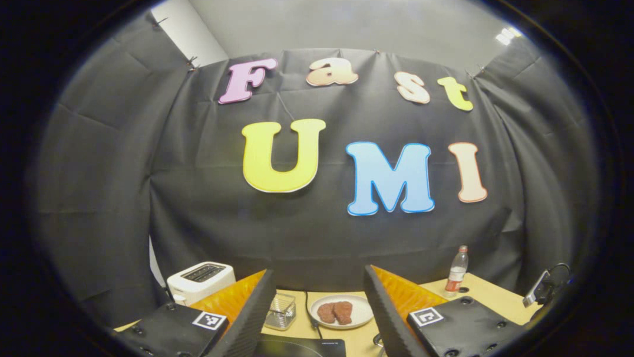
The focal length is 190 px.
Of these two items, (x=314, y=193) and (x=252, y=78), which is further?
(x=252, y=78)

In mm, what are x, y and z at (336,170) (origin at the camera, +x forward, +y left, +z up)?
(705, -74, 36)

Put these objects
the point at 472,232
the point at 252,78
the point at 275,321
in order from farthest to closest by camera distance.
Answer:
the point at 252,78
the point at 472,232
the point at 275,321

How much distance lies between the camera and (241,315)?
0.067m

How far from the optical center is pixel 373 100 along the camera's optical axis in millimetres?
782

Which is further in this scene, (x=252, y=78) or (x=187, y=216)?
(x=252, y=78)

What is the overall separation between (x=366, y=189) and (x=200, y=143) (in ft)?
2.505

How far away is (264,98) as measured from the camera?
2.652 ft

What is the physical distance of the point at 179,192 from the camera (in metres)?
0.675

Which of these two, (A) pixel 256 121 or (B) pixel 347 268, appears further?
(A) pixel 256 121

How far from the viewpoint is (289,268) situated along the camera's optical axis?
0.633 metres

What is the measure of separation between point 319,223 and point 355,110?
0.560 meters

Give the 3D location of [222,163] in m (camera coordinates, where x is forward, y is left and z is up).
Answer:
(0.716, 0.394, 0.074)

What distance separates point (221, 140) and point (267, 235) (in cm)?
49.9

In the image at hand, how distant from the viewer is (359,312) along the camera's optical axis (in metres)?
0.443

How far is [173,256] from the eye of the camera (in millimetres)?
626

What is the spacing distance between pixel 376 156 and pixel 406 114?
30.3 cm

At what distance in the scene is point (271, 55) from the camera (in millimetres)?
914

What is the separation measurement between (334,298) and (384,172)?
0.563 m

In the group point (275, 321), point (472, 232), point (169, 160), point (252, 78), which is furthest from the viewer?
point (252, 78)

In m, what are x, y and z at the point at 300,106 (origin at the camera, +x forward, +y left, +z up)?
(0.785, 0.071, 0.366)

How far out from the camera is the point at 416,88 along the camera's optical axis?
2.642ft

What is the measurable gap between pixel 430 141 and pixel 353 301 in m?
0.800
